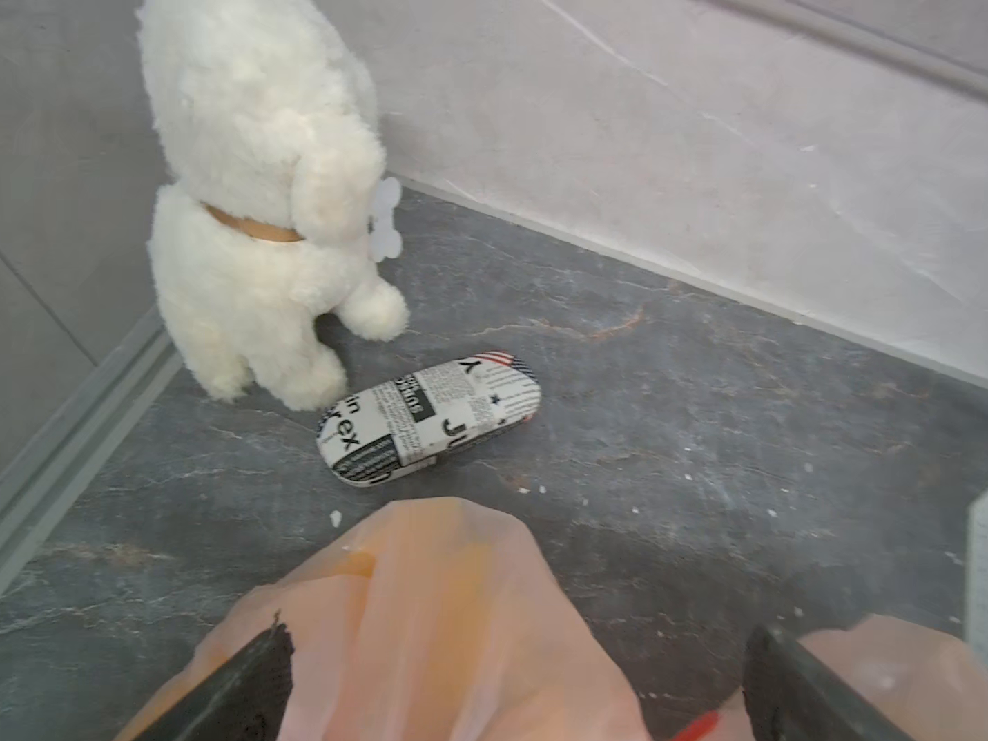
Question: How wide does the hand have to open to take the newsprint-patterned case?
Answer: approx. 6 cm

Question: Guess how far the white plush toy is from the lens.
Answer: approx. 24 cm

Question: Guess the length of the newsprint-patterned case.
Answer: approx. 16 cm

